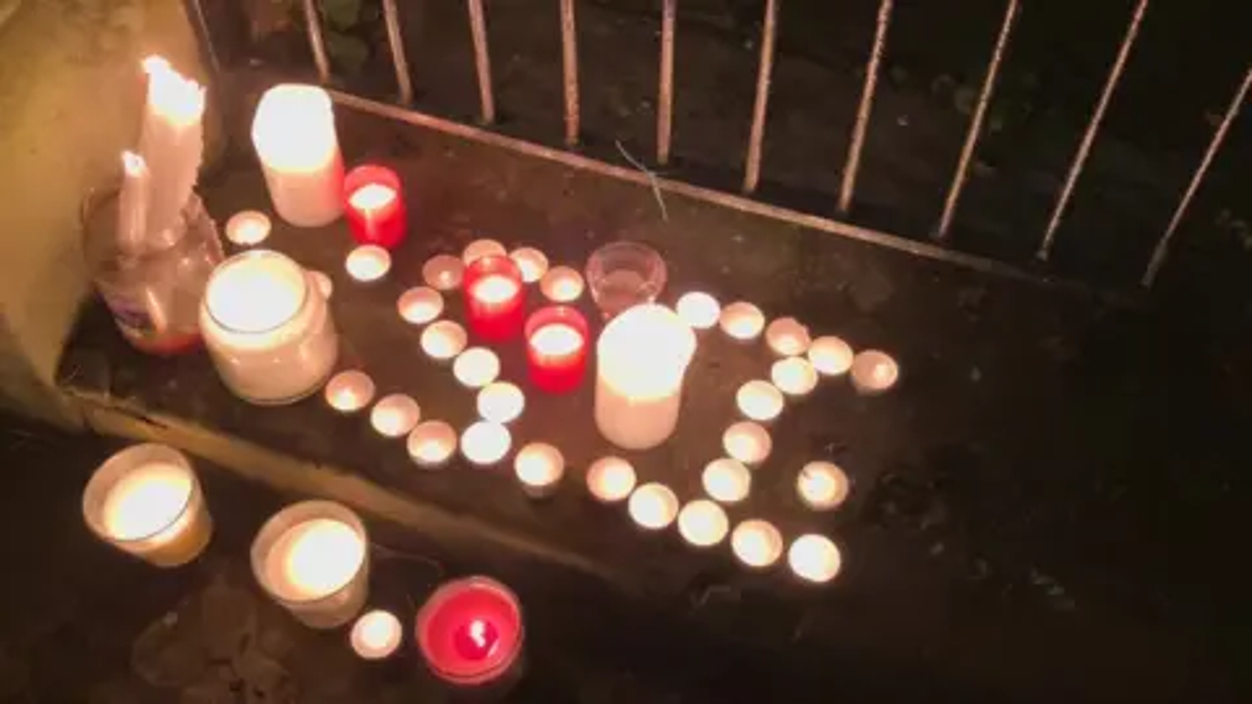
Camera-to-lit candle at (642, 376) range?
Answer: 1.42 meters
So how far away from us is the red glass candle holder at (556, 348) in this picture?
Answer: 1.50 meters
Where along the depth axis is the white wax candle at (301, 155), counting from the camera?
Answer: 1.56 meters
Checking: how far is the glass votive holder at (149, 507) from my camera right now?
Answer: 1.49 meters
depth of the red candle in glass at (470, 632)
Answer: 1.45 meters
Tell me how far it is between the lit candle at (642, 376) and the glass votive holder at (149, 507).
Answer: 0.39 meters
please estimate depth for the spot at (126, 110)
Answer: 1.52 meters
